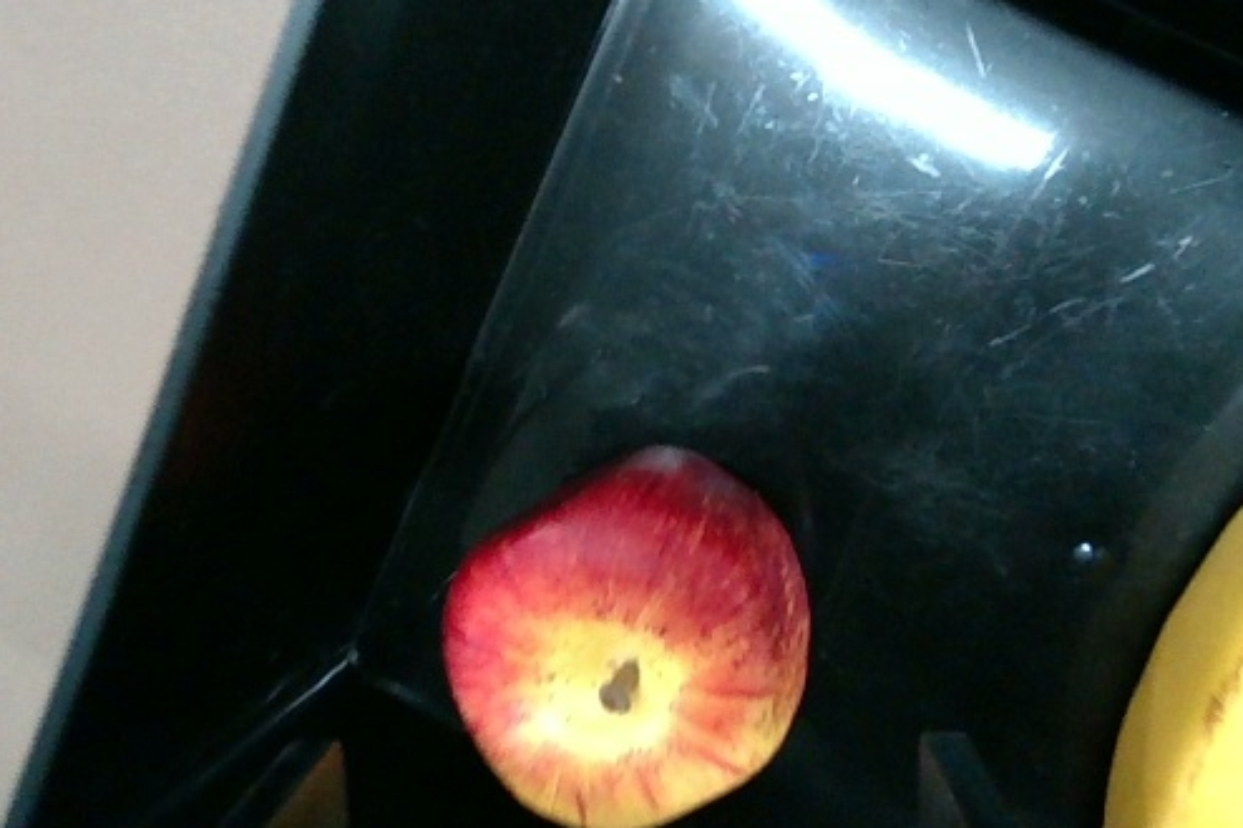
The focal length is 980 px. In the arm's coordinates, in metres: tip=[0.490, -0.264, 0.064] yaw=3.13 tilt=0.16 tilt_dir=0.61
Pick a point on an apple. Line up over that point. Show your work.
Apple: at (627, 630)
Going straight down, the gripper lands at: (645, 738)
Offset right in the picture ≈ -0.002 m
Offset up in the picture ≈ 0.019 m
Picture right, in the arm's axes = (cos(yaw), sin(yaw)) = (cos(3.13), sin(3.13)) = (-1.000, 0.012)
Picture up, in the arm's axes = (-sin(yaw), cos(yaw)) = (-0.012, -1.000)
Move = offset right × picture right + offset up × picture up = -0.002 × (-1.000, 0.012) + 0.019 × (-0.012, -1.000) = (0.002, -0.019) m
Target = tip + move = (0.490, -0.264) + (0.002, -0.019) = (0.492, -0.283) m
Length of the move = √(0.002² + (-0.019)²) = 0.019 m
Lined up before moving (within 0.02 m)? 0.019 < 0.02, so yes
